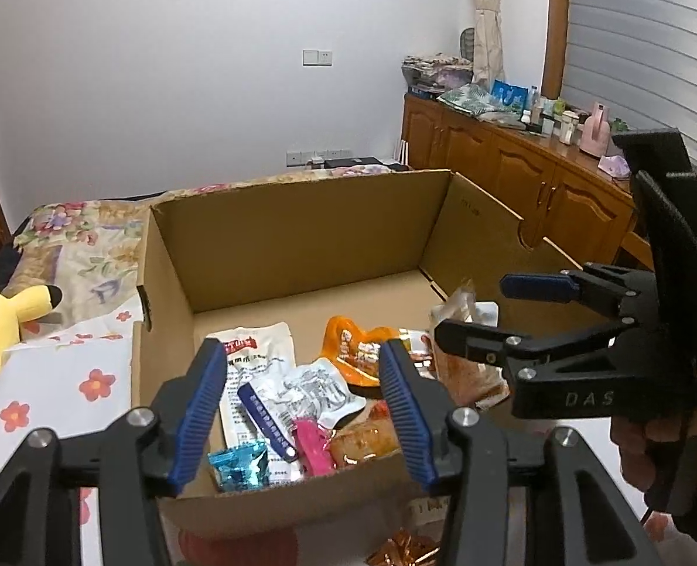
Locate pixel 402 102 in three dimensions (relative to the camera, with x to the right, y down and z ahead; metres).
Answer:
(0.373, -1.138, 2.081)

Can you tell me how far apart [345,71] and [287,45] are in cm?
37.7

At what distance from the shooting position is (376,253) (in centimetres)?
38.8

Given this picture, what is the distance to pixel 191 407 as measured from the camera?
0.277 feet

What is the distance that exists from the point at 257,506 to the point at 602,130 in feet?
5.653

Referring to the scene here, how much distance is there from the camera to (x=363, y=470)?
13.0cm

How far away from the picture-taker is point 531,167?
135.0 centimetres

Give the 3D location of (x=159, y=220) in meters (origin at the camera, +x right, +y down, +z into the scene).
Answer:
(-0.158, -0.051, 0.269)

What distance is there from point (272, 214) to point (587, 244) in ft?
4.366

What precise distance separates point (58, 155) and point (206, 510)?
2095 mm

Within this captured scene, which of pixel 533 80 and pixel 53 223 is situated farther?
pixel 533 80

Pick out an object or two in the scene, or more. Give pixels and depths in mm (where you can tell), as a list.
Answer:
- small blue candy (240,469): 191 mm
- gold-orange wrapper (405,557)
- open cardboard box (307,241): 344 mm

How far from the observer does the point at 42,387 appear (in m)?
0.233

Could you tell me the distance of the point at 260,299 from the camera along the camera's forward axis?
36.0cm

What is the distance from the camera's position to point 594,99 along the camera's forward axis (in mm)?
1321

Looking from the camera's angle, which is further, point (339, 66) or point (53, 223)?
point (339, 66)

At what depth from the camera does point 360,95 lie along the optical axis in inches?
76.65

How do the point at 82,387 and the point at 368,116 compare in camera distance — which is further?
the point at 368,116
